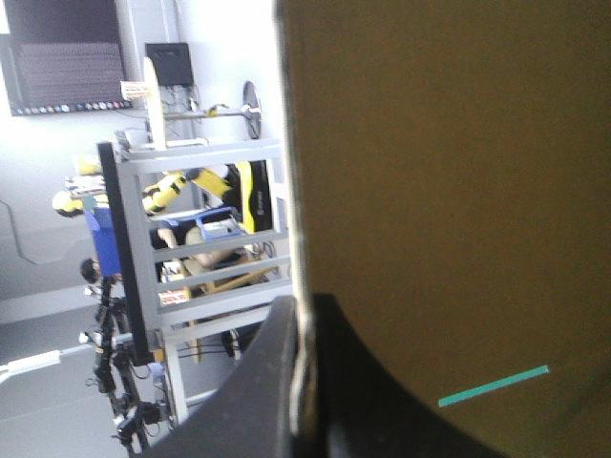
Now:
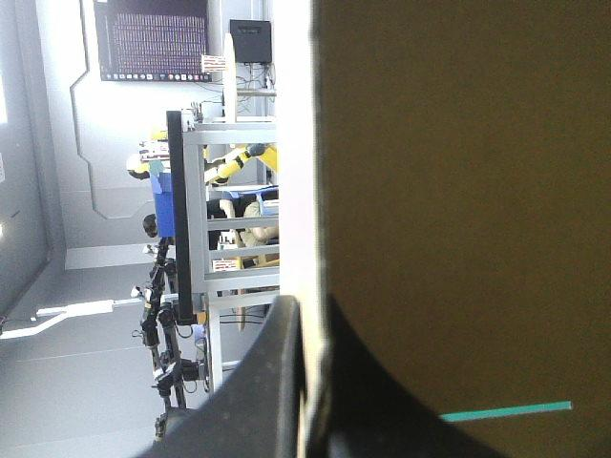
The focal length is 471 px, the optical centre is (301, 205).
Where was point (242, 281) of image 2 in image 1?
[197, 311]
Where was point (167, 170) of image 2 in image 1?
[102, 204]
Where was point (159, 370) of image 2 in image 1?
[120, 417]
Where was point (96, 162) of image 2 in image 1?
[17, 205]
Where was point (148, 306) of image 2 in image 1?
[100, 351]
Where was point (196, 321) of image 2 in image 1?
[153, 359]
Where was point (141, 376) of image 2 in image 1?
[99, 428]
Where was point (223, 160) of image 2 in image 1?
[157, 189]
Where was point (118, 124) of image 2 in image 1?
[37, 162]
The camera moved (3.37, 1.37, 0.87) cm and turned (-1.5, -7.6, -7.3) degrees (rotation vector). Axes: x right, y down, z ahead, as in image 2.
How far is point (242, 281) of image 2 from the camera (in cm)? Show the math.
Match in image 1: (197, 311)
Lens distortion: small
With the camera's turn undone = (197, 311) rotated by (1.5, 7.6, 7.3) degrees = (250, 286)
Parallax in x = 250 − 242 = 8 px, too small to triangulate
Depth ≈ 216.8 cm
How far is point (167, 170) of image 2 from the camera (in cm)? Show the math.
Match in image 1: (102, 204)
Lens distortion: small
With the camera's turn undone = (102, 204) rotated by (1.5, 7.6, 7.3) degrees = (174, 172)
Parallax in x = 174 − 167 = 7 px, too small to triangulate
Depth ≈ 236.8 cm
